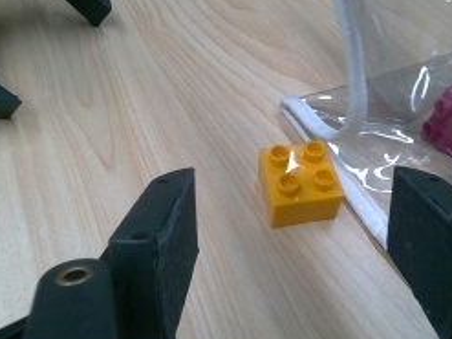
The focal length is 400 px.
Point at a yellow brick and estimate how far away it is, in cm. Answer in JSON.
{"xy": [297, 174], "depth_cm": 17.6}
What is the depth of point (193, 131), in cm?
21.6
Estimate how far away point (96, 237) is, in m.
0.175
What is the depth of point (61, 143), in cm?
20.7
